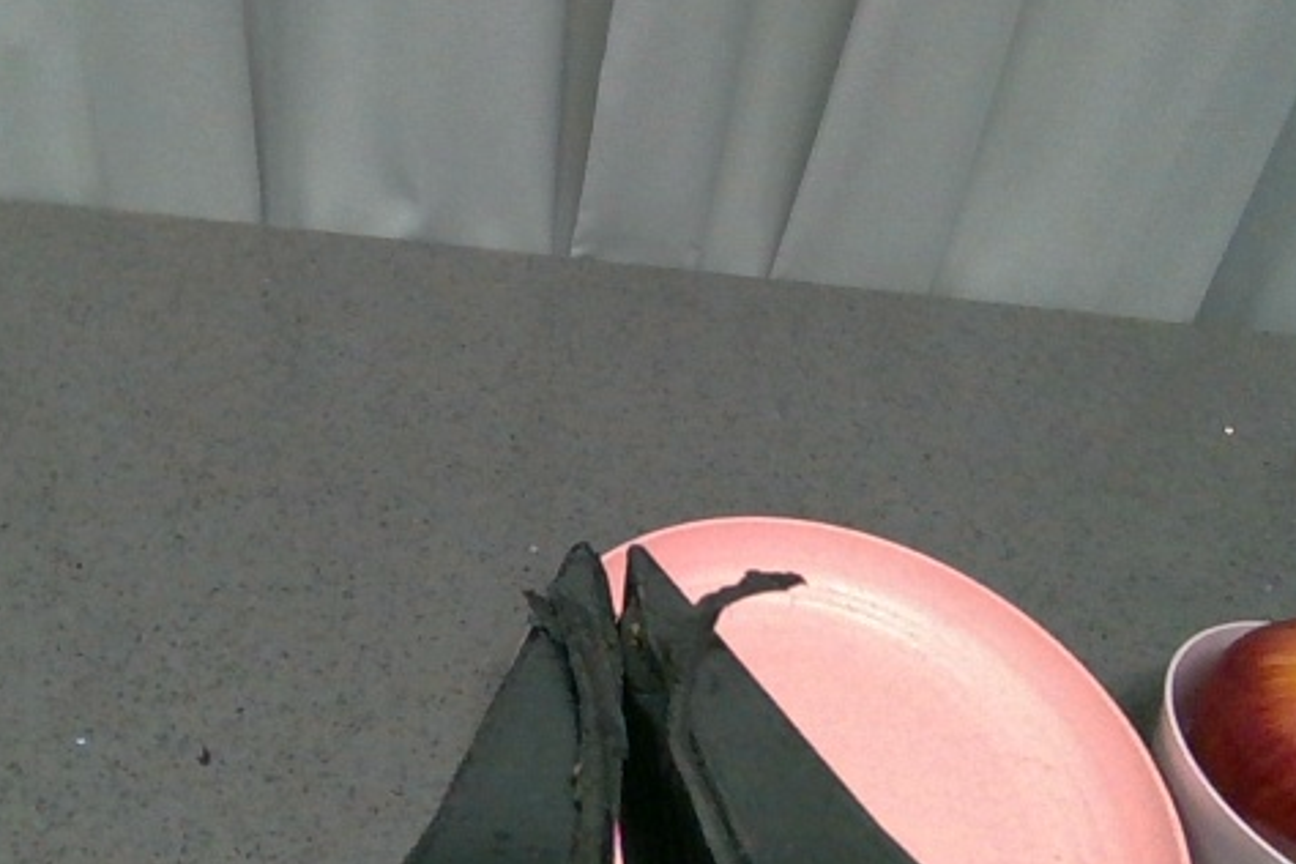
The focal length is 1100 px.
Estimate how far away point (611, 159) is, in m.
0.640
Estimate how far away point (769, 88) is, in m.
0.618
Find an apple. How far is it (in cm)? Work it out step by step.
Location: (1280, 709)
Edges: (1279, 622), (1279, 840)
Apparent span = 840 - 622 = 218 px
True span ≈ 7.1 cm
Distance from the camera = focal length * true span / apparent span = 1100 * 7.1 / 218 = 35.8 cm
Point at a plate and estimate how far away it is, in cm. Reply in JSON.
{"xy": [952, 714], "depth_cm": 41.1}
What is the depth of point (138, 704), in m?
0.401
